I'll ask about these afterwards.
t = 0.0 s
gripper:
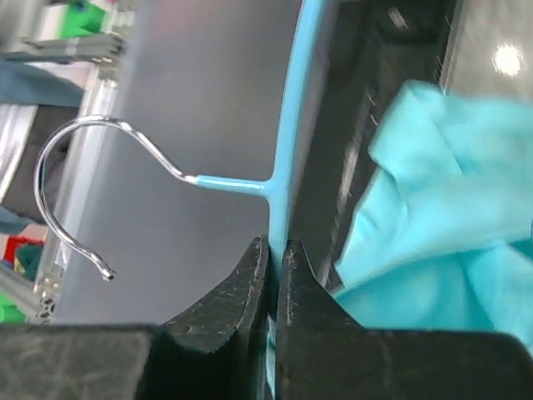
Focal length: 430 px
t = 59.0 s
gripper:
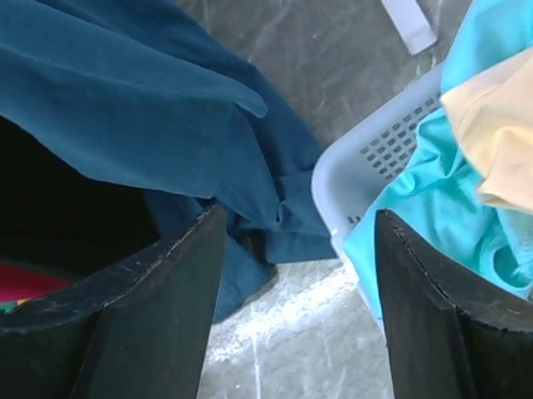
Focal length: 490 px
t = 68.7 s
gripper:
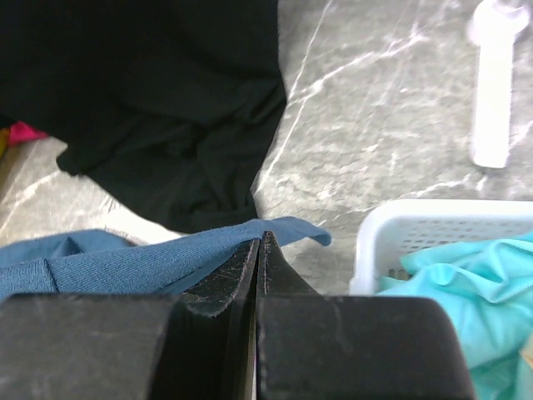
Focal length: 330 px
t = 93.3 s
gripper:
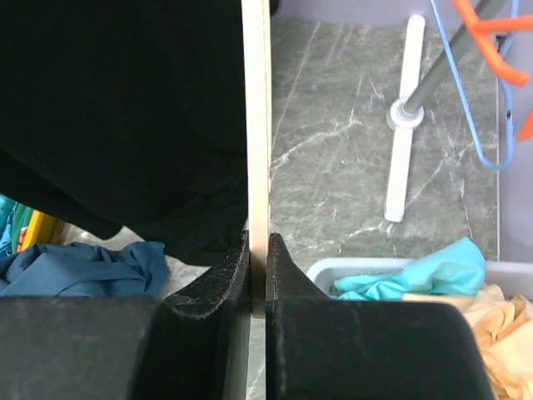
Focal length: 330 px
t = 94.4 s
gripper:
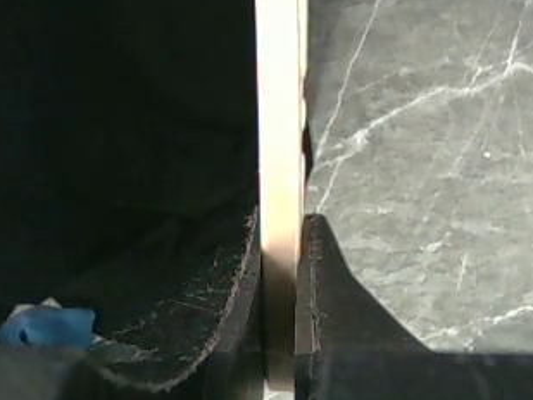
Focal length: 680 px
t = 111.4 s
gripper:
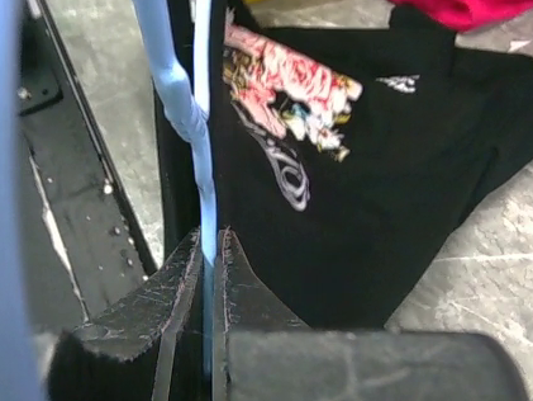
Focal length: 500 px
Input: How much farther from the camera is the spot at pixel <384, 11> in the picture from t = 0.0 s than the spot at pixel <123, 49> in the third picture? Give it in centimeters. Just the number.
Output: 10.7
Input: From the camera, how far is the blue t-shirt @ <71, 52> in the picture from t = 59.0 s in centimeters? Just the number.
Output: 22.1
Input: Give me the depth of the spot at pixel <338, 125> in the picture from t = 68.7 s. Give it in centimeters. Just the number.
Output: 38.6
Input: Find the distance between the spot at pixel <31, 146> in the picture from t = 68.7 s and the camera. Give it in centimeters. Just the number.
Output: 42.4
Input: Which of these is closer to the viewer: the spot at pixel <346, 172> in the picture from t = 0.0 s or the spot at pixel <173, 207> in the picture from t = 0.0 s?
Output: spot at pixel <346, 172> in the picture from t = 0.0 s
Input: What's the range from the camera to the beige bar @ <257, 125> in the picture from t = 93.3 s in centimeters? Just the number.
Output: 10.5
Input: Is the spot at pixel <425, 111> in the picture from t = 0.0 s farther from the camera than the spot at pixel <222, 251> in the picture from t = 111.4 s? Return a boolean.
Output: True
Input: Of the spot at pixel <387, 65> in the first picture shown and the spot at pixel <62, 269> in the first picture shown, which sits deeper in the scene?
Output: spot at pixel <62, 269> in the first picture shown
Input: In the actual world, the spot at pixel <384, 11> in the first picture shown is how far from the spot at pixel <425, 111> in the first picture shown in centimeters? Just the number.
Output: 13.4
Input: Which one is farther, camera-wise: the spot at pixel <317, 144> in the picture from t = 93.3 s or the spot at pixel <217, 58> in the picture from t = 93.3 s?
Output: spot at pixel <317, 144> in the picture from t = 93.3 s
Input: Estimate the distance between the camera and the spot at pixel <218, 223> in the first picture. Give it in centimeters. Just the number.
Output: 50.4
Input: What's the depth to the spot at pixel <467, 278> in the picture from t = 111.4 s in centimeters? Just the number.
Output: 43.9
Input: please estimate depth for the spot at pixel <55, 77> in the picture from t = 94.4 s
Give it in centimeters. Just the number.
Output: 40.4
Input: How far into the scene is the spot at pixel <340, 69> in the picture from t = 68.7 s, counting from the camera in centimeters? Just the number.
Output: 40.5
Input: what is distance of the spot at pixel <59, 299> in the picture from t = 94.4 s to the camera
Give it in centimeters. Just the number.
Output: 55.8
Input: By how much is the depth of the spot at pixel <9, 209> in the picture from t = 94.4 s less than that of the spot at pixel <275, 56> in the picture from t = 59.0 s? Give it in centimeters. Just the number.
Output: 11.0
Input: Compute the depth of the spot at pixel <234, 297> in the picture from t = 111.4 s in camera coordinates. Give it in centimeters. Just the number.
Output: 9.2
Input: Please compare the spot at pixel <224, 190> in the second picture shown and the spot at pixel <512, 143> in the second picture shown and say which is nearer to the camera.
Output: spot at pixel <512, 143> in the second picture shown
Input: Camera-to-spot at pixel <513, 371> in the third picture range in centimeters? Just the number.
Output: 21.7
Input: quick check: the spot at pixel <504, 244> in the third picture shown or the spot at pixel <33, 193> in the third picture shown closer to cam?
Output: spot at pixel <504, 244> in the third picture shown
